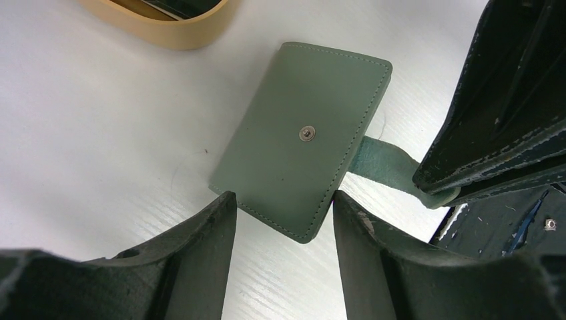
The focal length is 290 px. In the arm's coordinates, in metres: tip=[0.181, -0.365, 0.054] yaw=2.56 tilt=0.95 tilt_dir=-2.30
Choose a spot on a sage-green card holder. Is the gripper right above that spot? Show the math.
Sage-green card holder: at (290, 153)
Going straight down, the gripper lands at: (283, 196)
Offset right in the picture: about 0.005 m
Offset up in the picture: about 0.023 m
Picture right, in the arm's axes = (cos(yaw), sin(yaw)) = (cos(2.56), sin(2.56)) = (-0.836, 0.549)
Picture up, in the arm's axes = (-sin(yaw), cos(yaw)) = (-0.549, -0.836)
Move = offset right * picture right + offset up * picture up = 0.005 * (-0.836, 0.549) + 0.023 * (-0.549, -0.836) = (-0.017, -0.016) m
Goal = tip + move = (0.181, -0.365) + (-0.017, -0.016) = (0.164, -0.381) m
Distance to move = sqrt((-0.017)^2 + (-0.016)^2) = 0.023 m
Lined up (within 0.02 m)? 0.023 >= 0.02, so no
